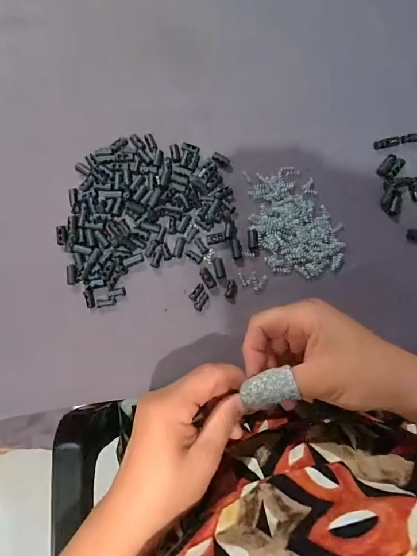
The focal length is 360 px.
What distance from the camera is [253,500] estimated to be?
236 mm

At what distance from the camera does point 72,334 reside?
553 millimetres

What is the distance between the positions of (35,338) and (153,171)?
0.310 metres

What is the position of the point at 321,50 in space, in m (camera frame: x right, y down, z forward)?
(0.168, -0.336, 0.532)

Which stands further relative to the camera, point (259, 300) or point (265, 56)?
point (265, 56)

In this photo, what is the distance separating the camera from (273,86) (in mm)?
581

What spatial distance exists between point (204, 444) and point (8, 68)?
0.579 meters

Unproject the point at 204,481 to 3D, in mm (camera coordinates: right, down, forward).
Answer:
(-2, 133, 236)

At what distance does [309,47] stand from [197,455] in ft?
1.902

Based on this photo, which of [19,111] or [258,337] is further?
[19,111]

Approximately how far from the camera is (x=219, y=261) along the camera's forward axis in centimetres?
34.2

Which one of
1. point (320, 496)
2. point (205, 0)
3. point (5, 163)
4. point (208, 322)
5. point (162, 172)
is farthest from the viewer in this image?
point (205, 0)

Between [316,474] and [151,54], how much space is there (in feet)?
2.090

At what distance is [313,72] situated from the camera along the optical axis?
1.778 feet

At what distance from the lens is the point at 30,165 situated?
532mm

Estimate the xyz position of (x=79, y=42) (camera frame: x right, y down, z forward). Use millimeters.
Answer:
(-202, -370, 566)

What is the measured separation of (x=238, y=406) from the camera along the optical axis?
26.4cm

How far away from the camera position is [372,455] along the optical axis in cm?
26.1

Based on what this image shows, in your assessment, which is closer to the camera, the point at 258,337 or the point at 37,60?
the point at 258,337

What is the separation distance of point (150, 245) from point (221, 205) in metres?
0.081

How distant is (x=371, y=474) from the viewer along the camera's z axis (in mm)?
242

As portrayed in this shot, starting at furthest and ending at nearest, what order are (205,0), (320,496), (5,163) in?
(205,0) > (5,163) > (320,496)

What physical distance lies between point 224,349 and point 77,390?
0.318 metres
